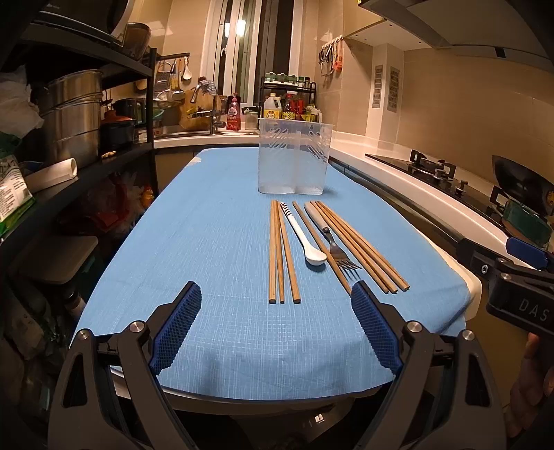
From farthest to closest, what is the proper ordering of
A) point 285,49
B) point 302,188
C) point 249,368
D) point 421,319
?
point 285,49, point 302,188, point 421,319, point 249,368

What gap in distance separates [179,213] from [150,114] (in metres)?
0.81

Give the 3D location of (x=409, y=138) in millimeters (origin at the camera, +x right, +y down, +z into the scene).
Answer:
(779, -510, 1008)

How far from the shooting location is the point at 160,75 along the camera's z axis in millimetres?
1110

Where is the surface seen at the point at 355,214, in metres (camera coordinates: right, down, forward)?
(0.145, -0.020, 0.378)

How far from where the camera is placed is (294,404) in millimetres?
110

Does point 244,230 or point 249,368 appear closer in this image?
point 249,368

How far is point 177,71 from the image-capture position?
1.13m

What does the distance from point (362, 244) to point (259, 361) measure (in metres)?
0.21

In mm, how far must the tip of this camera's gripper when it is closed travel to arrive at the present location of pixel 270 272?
96

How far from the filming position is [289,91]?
4.482 ft

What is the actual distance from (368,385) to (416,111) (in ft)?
4.34

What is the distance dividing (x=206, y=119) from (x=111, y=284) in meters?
1.39

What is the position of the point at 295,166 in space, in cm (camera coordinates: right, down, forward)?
(3.7, -12.1, 42.6)

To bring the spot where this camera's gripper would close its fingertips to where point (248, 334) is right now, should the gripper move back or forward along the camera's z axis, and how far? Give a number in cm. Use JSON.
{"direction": "forward", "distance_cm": 2.6}

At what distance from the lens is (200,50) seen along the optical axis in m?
1.11

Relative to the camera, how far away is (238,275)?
0.720 feet

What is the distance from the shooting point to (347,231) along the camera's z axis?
1.029ft

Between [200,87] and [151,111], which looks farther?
[200,87]

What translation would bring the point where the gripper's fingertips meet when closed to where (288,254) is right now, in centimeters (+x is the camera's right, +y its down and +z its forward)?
(1.3, 0.1, 12.2)

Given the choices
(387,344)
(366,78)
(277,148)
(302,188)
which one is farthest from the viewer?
(366,78)

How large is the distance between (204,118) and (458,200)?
1456 millimetres

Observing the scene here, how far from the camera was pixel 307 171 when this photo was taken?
0.43m

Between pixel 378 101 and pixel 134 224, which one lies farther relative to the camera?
pixel 378 101

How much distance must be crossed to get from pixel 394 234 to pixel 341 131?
42.25 inches

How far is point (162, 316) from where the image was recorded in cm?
7.5

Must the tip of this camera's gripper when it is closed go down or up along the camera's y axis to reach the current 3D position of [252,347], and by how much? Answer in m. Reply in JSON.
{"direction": "down", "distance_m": 0.061}
